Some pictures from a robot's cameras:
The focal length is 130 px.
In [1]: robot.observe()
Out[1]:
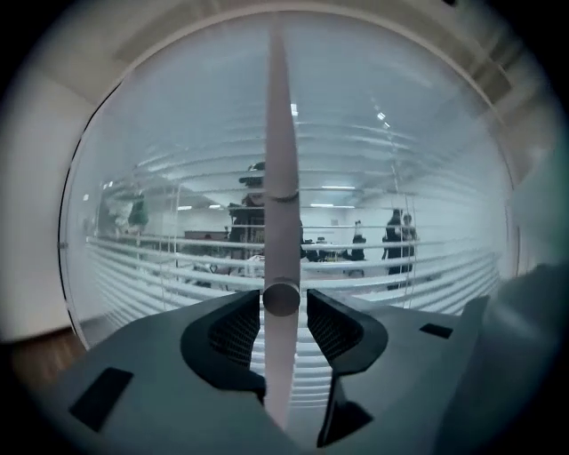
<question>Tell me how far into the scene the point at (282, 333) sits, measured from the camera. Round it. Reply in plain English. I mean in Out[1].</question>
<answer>I'd estimate 11 centimeters.</answer>
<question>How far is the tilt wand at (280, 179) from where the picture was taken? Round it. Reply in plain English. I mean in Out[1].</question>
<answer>The tilt wand at (280, 179) sits about 11 centimeters away.</answer>
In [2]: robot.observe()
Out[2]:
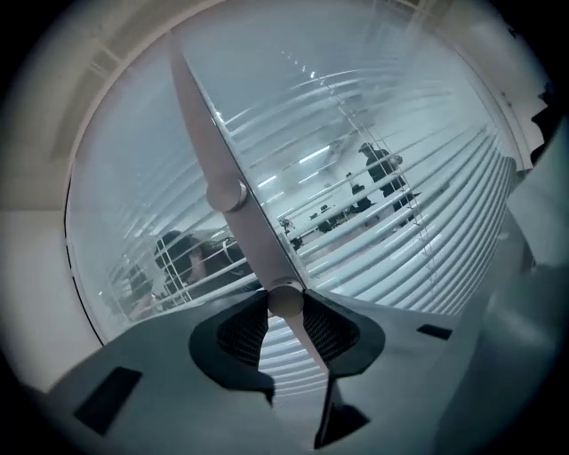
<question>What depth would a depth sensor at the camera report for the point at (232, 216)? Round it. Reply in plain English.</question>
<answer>Around 11 centimeters.</answer>
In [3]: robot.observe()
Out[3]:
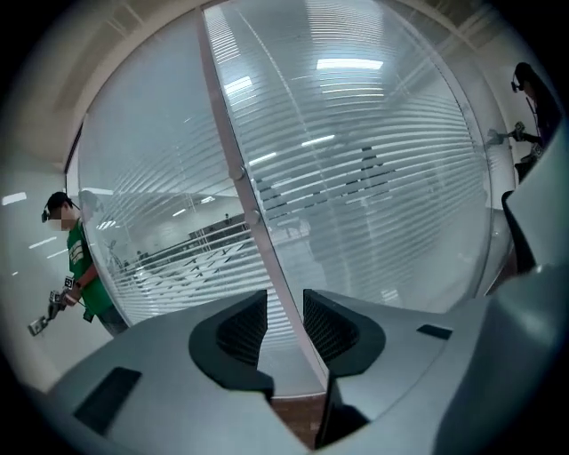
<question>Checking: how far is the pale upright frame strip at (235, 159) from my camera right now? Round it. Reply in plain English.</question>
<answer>Close to 27 centimeters.</answer>
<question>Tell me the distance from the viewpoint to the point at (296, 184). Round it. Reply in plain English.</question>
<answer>Somewhere near 28 centimeters.</answer>
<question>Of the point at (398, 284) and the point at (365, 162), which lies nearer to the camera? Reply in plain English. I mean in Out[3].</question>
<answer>The point at (365, 162) is nearer the lens.</answer>
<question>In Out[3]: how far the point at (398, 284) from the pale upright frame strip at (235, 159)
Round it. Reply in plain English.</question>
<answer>I'd say 57 centimeters.</answer>
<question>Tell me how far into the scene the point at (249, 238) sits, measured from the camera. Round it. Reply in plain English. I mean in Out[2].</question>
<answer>About 11 centimeters.</answer>
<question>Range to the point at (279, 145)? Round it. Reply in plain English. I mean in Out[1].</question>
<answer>That's 11 centimeters.</answer>
